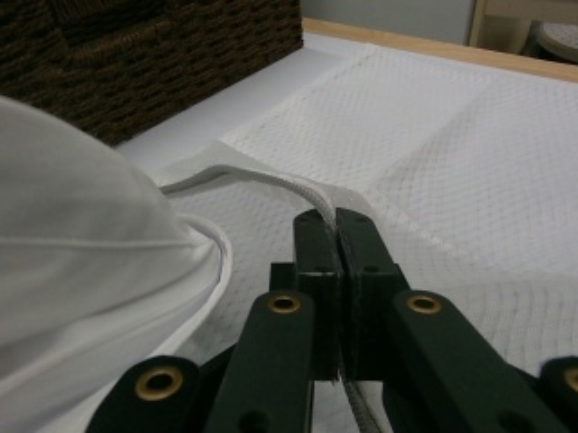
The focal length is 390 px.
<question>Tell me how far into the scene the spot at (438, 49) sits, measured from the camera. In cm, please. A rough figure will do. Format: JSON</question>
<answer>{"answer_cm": 40}</answer>
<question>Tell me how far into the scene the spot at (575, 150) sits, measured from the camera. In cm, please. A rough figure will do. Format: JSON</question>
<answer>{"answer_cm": 24}</answer>
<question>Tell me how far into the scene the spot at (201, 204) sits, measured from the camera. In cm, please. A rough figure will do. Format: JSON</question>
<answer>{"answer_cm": 24}</answer>
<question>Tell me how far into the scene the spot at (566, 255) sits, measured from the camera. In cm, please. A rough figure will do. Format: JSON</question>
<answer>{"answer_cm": 18}</answer>
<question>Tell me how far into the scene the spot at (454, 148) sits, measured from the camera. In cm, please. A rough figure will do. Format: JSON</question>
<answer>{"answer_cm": 25}</answer>
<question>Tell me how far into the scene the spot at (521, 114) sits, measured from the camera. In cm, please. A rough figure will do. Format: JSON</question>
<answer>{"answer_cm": 27}</answer>
